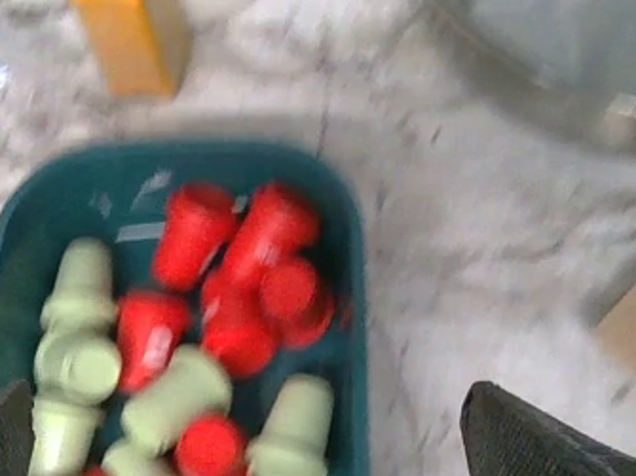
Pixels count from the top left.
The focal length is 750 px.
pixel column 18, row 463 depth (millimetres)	133
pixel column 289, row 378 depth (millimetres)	351
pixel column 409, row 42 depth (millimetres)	449
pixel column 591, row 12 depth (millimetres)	460
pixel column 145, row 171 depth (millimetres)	356
